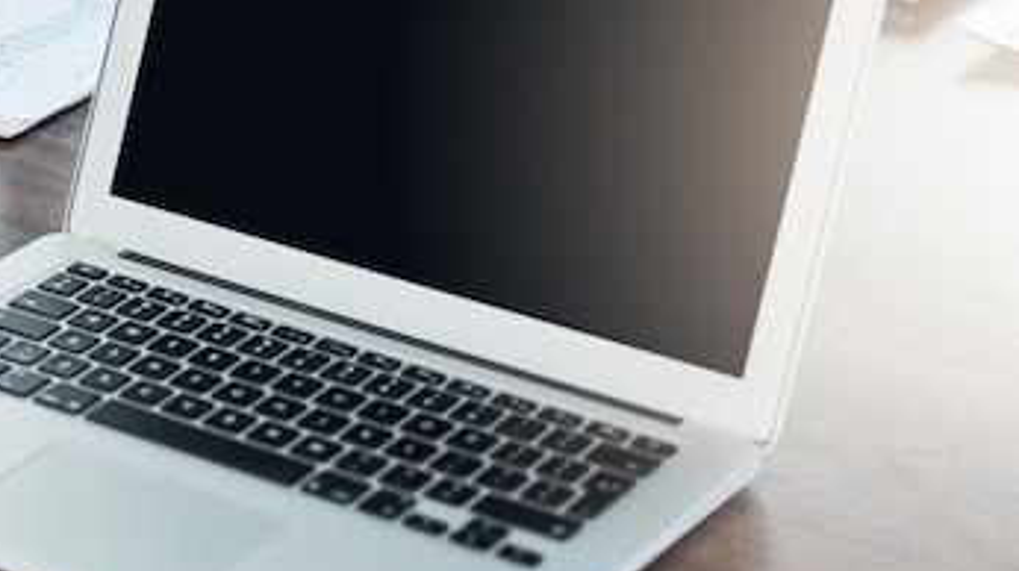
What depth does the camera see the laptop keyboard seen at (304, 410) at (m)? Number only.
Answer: 1.602
